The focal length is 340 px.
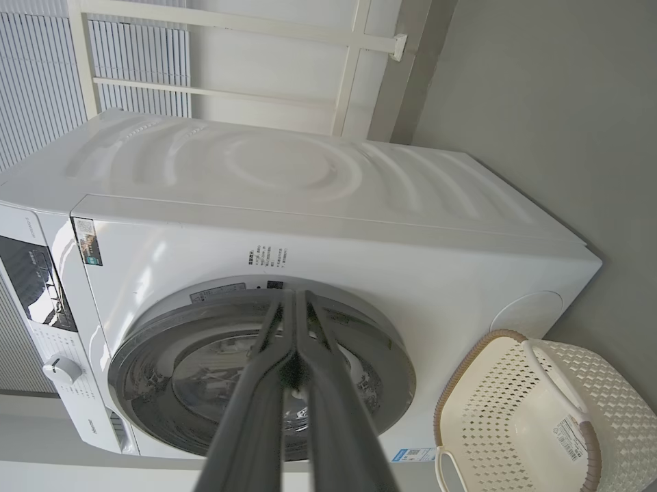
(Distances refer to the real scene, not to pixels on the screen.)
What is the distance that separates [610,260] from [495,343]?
18.4 centimetres

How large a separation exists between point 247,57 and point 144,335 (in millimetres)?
1034

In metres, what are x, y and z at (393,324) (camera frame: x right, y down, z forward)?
(0.091, 0.112, 0.483)

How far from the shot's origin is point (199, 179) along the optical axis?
454 mm

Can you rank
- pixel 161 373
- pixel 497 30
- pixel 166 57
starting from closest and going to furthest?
pixel 161 373 → pixel 497 30 → pixel 166 57

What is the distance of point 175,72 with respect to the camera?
1102mm

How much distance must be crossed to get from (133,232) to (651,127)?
63.8 centimetres

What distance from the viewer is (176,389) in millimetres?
483

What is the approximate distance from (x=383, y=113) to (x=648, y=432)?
1.072 metres

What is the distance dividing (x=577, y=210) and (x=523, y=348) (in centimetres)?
25.1

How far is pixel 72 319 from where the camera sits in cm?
40.5

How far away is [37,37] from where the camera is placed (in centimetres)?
97.4

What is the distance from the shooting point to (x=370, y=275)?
42.8 centimetres

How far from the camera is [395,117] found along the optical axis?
110.8 centimetres

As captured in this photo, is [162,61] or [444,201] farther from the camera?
[162,61]

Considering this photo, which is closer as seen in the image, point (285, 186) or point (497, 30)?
point (285, 186)

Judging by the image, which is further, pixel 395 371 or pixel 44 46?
pixel 44 46

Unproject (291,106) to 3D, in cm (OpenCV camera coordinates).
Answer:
(-13.6, -48.8, 121.4)

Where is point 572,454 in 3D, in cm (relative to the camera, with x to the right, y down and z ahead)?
(35.1, 30.0, 49.1)

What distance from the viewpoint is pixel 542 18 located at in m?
0.657

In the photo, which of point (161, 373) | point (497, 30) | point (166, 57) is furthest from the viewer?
point (166, 57)

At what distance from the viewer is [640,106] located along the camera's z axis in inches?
18.69

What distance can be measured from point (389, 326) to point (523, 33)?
0.639 meters
